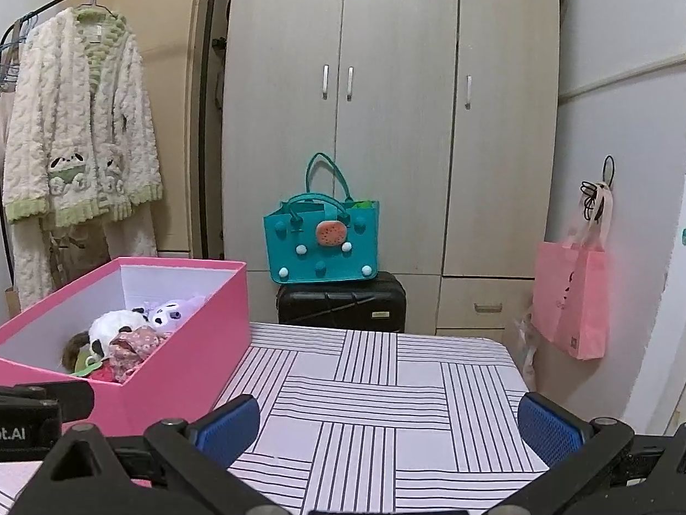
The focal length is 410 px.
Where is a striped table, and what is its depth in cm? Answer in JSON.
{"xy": [382, 420], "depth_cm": 40.6}
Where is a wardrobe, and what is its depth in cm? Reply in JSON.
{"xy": [393, 89], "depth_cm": 110.5}
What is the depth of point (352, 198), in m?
1.223
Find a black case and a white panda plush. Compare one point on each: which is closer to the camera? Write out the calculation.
Black case: pixel (341, 301), depth ≈ 109.8 cm
White panda plush: pixel (110, 323), depth ≈ 36.8 cm
Compare the depths: 36.8 < 109.8
Closer to the camera: white panda plush
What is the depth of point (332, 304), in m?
1.097
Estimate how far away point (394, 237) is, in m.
1.280
